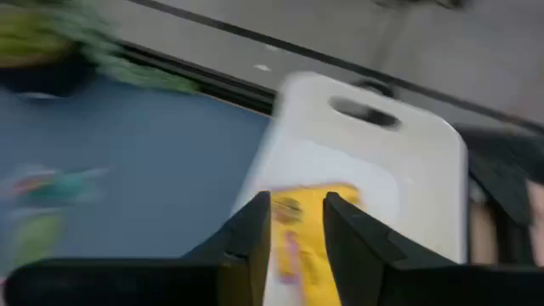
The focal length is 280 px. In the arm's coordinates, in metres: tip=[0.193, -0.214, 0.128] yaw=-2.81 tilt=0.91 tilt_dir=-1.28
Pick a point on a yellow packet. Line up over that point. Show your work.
Yellow packet: pixel (297, 225)
Spot straight below the gripper: (279, 259)
Gap right in the picture ~ 0.013 m
Gap up in the picture ~ 0.025 m
Picture right, in the arm's axes = (cos(yaw), sin(yaw)) = (cos(-2.81), sin(-2.81)) = (-0.946, -0.326)
Picture up, in the arm's axes = (-sin(yaw), cos(yaw)) = (0.326, -0.946)
Move = gap right * picture right + gap up * picture up = 0.013 * (-0.946, -0.326) + 0.025 * (0.326, -0.946) = (-0.004, -0.028) m
Goal = tip + move = (0.193, -0.214) + (-0.004, -0.028) = (0.189, -0.242) m
Distance to move = sqrt((-0.004)**2 + (-0.028)**2) = 0.028 m
Already lined up (within 0.02 m)? 0.028 >= 0.02, so no
